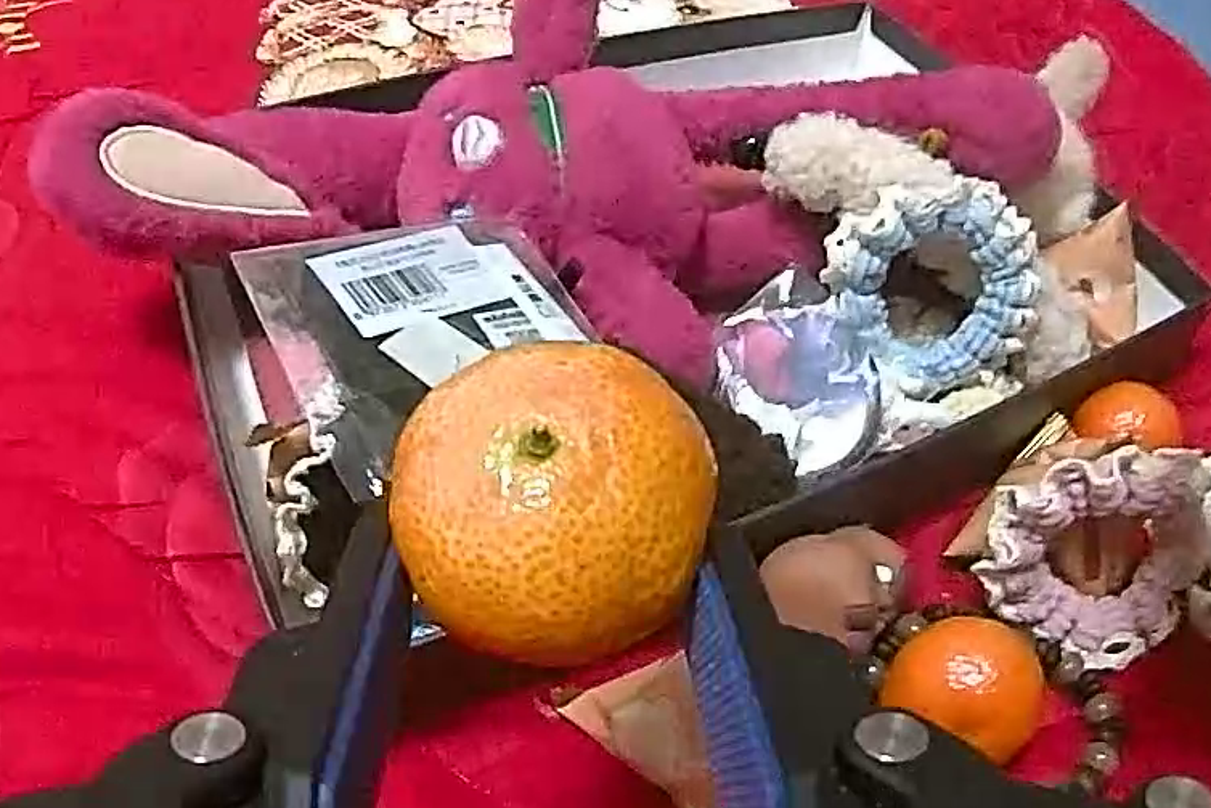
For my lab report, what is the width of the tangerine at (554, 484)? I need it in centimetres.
roughly 3.8 centimetres
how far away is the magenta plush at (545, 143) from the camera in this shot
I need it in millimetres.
The depth is 281 millimetres.
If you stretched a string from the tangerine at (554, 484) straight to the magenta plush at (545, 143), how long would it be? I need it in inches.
approx 7.4 inches
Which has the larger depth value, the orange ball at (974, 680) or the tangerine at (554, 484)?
The orange ball is the farther one.
